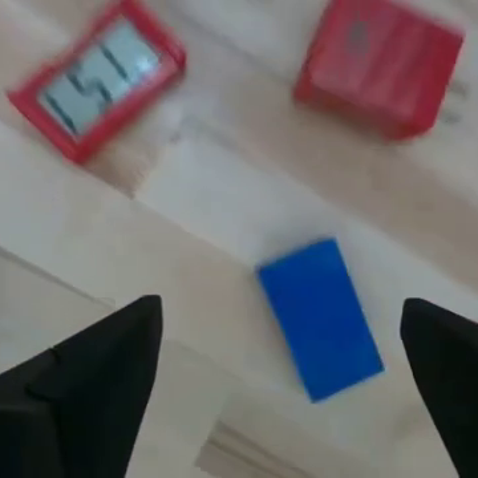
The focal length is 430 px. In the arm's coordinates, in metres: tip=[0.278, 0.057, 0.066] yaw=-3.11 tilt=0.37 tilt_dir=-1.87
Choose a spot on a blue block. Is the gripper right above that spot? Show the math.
Blue block: at (321, 319)
Where the gripper would land: (246, 282)
Error right in the image ~ 0.029 m
Error up in the image ~ -0.013 m
Image right, in the arm's axes = (cos(yaw), sin(yaw)) = (cos(-3.11), sin(-3.11)) = (-1.000, -0.032)
Image up, in the arm's axes = (-sin(yaw), cos(yaw)) = (0.032, -1.000)
Move = error right * image right + error up * image up = 0.029 * (-1.000, -0.032) + (-0.013) * (0.032, -1.000) = (-0.029, 0.012) m
Target = tip + move = (0.278, 0.057) + (-0.029, 0.012) = (0.249, 0.069) m
Distance to move = sqrt((-0.029)**2 + 0.012**2) = 0.031 m
Lined up (within 0.02 m)? 0.031 >= 0.02, so no
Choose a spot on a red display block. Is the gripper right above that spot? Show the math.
Red display block: at (98, 80)
Where the gripper would land: (246, 282)
Error right in the image ~ -0.058 m
Error up in the image ~ 0.078 m
Image right, in the arm's axes = (cos(yaw), sin(yaw)) = (cos(-3.11), sin(-3.11)) = (-1.000, -0.032)
Image up, in the arm's axes = (-sin(yaw), cos(yaw)) = (0.032, -1.000)
Move = error right * image right + error up * image up = -0.058 * (-1.000, -0.032) + 0.078 * (0.032, -1.000) = (0.060, -0.076) m
Target = tip + move = (0.278, 0.057) + (0.060, -0.076) = (0.338, -0.019) m
Distance to move = sqrt(0.060**2 + (-0.076)**2) = 0.097 m
Lined up (within 0.02 m)? 0.097 >= 0.02, so no
